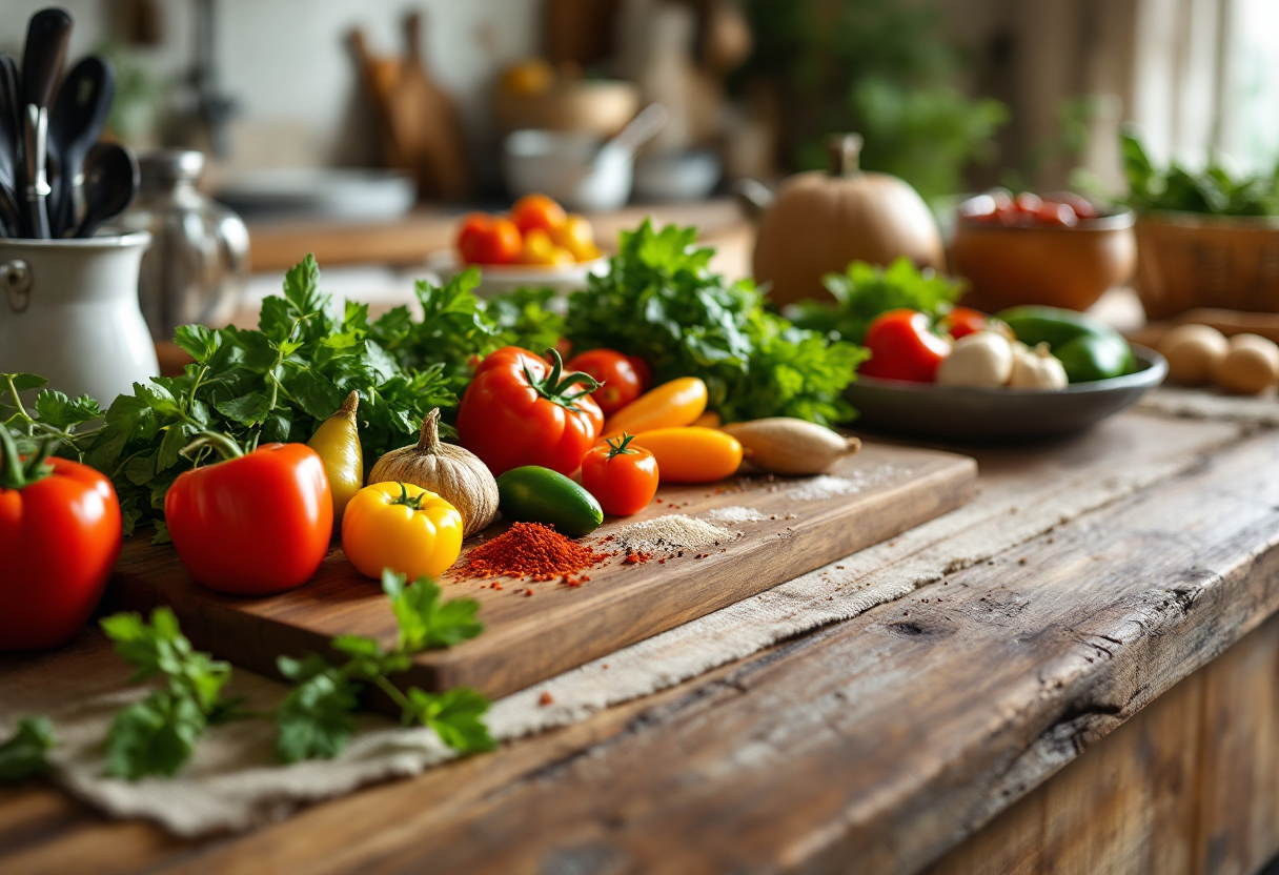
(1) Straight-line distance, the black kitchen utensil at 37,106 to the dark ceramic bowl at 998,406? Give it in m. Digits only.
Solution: 0.76
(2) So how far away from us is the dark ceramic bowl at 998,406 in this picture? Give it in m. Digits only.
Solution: 1.46
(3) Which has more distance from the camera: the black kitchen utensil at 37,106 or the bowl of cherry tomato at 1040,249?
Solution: bowl of cherry tomato
